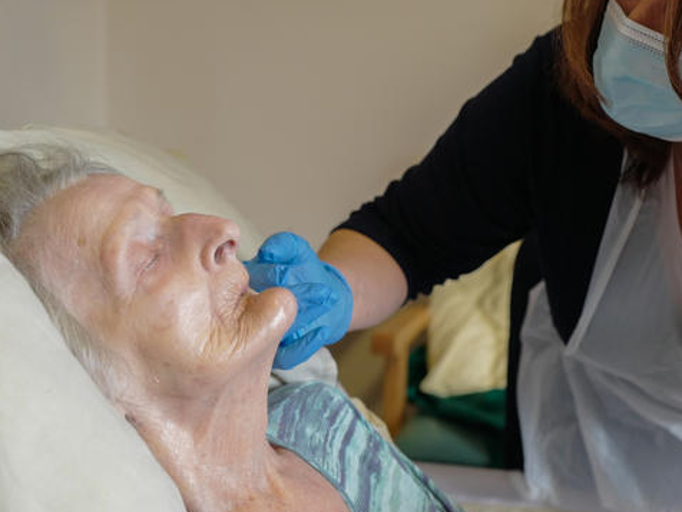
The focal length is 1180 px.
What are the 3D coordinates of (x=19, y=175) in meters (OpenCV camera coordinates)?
(-0.31, -0.08, 1.15)

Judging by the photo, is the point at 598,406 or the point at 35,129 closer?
the point at 35,129

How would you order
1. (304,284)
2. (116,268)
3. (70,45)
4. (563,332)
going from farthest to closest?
(70,45), (563,332), (304,284), (116,268)

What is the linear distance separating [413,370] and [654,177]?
156 cm

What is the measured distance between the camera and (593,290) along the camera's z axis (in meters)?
1.54

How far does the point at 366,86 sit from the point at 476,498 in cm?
160

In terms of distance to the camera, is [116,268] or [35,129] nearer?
[116,268]

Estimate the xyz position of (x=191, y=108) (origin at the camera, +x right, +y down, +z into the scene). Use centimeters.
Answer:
(-40, -40, 319)

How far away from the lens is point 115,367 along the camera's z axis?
1.07 meters

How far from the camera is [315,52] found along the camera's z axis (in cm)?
308

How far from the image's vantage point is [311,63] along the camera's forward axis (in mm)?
3090

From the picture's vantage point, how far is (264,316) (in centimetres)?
109

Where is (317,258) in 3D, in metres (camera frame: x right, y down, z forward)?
(-0.03, 0.00, 1.42)

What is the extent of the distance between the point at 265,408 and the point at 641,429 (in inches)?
27.6

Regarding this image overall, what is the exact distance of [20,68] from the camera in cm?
273

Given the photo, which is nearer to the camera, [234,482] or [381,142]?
[234,482]

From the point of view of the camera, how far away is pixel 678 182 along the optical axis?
1.46m

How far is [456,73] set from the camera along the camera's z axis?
3.00 metres

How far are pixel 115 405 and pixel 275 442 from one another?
24 centimetres

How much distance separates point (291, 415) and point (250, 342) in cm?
26

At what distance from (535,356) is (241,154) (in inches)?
61.7

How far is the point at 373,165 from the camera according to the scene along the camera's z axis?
3105 millimetres

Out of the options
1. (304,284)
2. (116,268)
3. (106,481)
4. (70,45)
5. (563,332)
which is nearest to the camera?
(106,481)
